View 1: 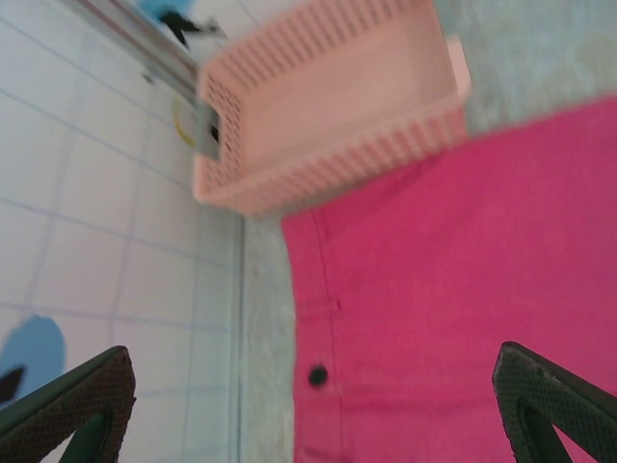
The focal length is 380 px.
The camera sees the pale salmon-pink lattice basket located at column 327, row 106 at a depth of 453 mm.
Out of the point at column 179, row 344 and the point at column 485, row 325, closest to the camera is the point at column 485, row 325.
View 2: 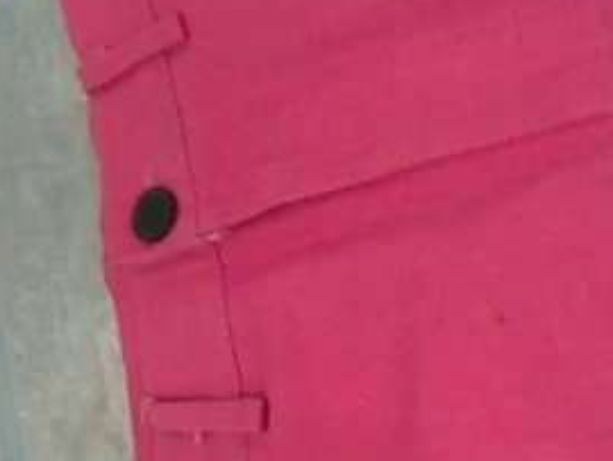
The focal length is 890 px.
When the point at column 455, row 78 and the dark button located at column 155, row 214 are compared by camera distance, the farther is the dark button located at column 155, row 214.
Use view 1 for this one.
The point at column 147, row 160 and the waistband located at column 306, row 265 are 222 mm apart.
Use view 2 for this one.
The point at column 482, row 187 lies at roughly 283 mm from the camera.
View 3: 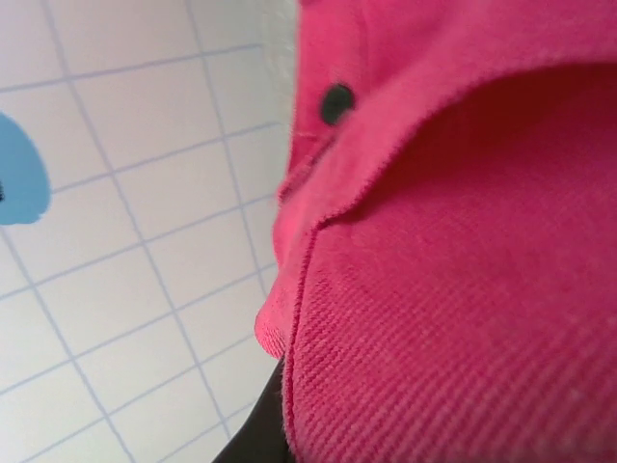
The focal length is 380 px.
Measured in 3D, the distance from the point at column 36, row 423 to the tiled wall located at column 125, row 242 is 162 mm.
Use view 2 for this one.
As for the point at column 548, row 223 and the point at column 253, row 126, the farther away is the point at column 253, row 126.
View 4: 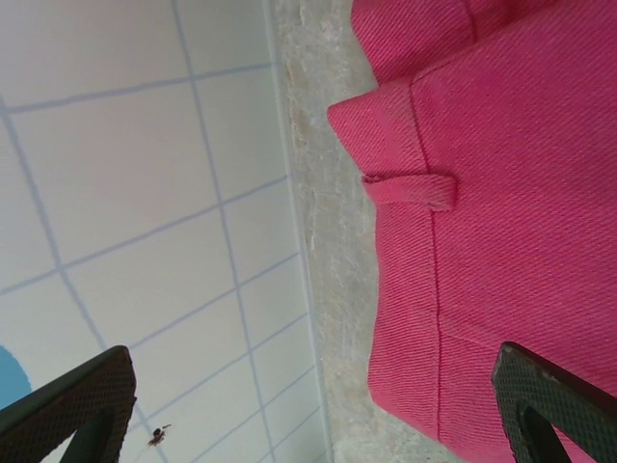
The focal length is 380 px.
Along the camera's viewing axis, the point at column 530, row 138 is 116 mm out.
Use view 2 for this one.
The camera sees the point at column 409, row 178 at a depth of 296 mm.
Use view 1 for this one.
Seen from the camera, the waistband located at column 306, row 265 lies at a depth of 412 mm.
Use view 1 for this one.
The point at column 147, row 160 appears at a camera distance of 438 mm.
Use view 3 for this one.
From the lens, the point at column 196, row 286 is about 357 mm away.
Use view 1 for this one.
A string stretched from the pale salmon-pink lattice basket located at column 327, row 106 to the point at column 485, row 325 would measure 296 mm.
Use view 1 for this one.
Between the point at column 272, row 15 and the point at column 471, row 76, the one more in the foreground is the point at column 471, row 76.
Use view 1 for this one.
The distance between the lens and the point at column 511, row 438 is 88 mm.
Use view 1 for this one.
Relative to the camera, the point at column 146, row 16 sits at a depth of 443 mm.
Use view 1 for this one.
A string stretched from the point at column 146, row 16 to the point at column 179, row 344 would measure 384 mm.
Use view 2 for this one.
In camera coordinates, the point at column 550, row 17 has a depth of 280 mm.
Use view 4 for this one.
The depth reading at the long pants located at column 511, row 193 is 129 mm.
